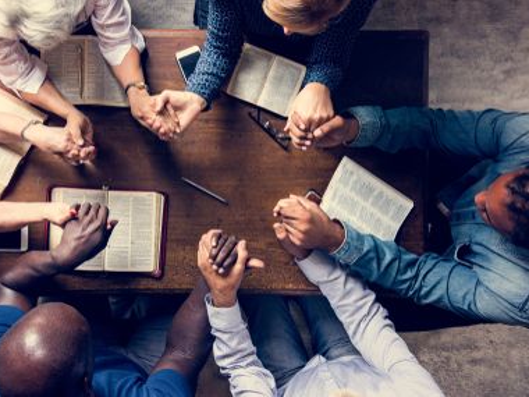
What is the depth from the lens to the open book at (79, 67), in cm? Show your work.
Opposite edges: (73, 36), (111, 106)
Real span across the view ~ 29.2 cm
Span in pixels = sqrt((111 - 73)**2 + (106 - 36)**2) = 80 px
Focal length ~ 610 px
Distance = focal length * real span / span in pixels = 610 * 29.2 / 80 = 222.7 cm
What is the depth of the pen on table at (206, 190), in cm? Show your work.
Opposite edges: (180, 178), (228, 203)
Real span across the view ~ 19.8 cm
Span in pixels = sqrt((228 - 180)**2 + (203 - 178)**2) = 54 px
Distance = focal length * real span / span in pixels = 610 * 19.8 / 54 = 223.7 cm
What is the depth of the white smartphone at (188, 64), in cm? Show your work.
Opposite edges: (188, 46), (187, 80)
Real span across the view ~ 12.5 cm
Span in pixels = sqrt((188 - 187)**2 + (80 - 46)**2) = 34 px
Distance = focal length * real span / span in pixels = 610 * 12.5 / 34 = 224.3 cm
